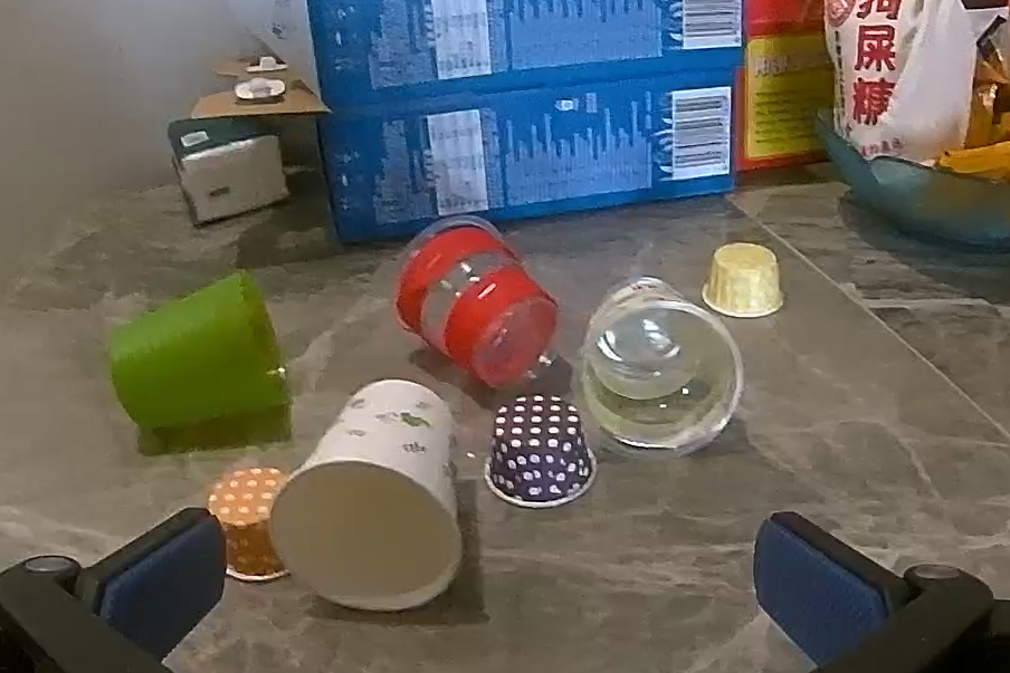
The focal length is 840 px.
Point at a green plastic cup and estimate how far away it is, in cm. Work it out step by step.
Pixel: (200, 358)
Opposite edges: (173, 302), (217, 421)
Size in pixels = √((217 − 173)² + (421 − 302)²) = 127 px
Actual size ≈ 6.6 cm
Distance = focal length × actual size / size in pixels = 840 × 6.6 / 127 = 43.7 cm
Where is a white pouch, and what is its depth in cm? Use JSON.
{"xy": [895, 16], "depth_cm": 47.3}
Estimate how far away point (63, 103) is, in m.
0.738
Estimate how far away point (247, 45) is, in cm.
75.9
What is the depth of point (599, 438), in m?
0.388
